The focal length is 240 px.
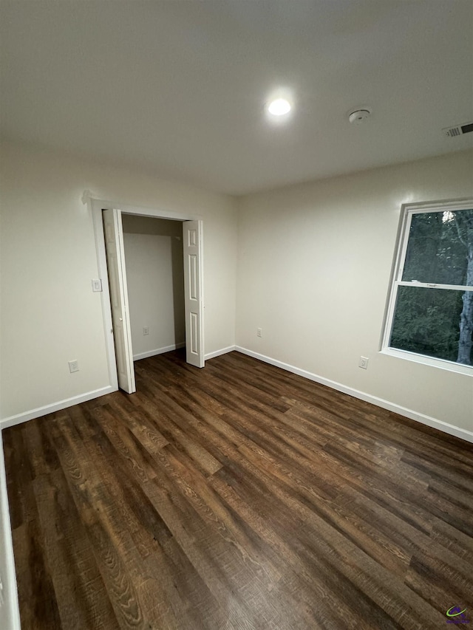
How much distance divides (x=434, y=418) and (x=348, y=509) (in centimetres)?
142

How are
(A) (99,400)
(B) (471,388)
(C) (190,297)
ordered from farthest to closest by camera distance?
(C) (190,297)
(A) (99,400)
(B) (471,388)

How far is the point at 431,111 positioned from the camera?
1.44 meters

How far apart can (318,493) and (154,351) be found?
3.05m

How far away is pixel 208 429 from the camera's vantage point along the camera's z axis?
229 cm

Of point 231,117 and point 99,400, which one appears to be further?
point 99,400

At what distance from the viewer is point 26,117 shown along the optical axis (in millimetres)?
1613

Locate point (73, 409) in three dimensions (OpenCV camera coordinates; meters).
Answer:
(-1.69, 0.98, 2.53)

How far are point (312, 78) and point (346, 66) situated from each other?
0.15 metres

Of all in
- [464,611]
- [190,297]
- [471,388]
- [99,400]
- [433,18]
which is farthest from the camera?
[190,297]

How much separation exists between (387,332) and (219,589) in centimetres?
247

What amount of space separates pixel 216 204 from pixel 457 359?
3.30 metres

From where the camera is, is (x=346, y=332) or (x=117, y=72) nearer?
(x=117, y=72)

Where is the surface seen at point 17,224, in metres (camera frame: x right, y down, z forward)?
(-1.86, -0.76, 2.07)

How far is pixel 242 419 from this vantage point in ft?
8.01

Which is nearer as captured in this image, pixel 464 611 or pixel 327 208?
pixel 464 611

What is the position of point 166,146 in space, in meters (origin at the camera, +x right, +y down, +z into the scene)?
(-0.57, -1.38, 2.00)

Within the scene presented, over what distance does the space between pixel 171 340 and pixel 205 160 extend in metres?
2.80

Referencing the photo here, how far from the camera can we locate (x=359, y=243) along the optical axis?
2594 millimetres

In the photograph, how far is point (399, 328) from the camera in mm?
2559

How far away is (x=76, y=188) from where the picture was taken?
232cm

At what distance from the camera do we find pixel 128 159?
7.59 feet

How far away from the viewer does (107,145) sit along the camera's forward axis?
2.01 meters
